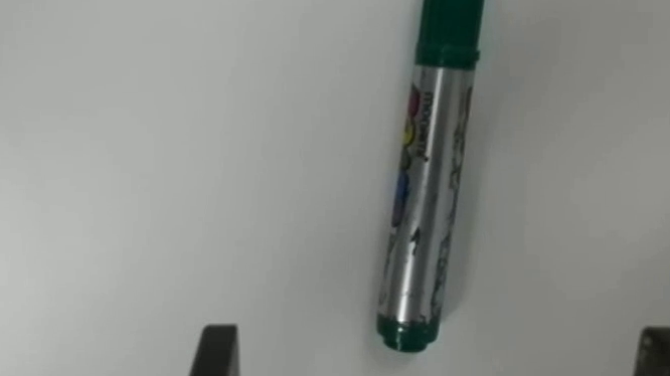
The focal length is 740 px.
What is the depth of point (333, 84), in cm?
22.2
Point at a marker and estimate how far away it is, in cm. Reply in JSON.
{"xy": [412, 288], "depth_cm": 22.0}
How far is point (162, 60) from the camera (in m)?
0.22
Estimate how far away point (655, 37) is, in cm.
21.1
